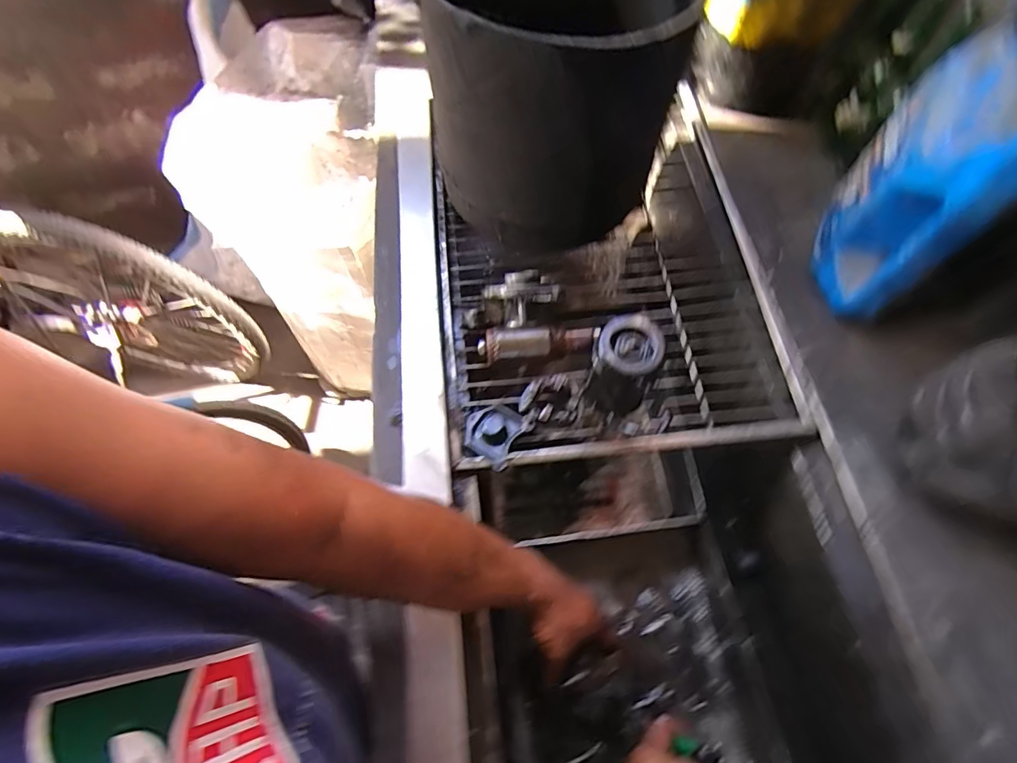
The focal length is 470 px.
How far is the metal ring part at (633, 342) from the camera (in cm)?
48.6
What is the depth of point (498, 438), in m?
0.54
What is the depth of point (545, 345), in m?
0.56
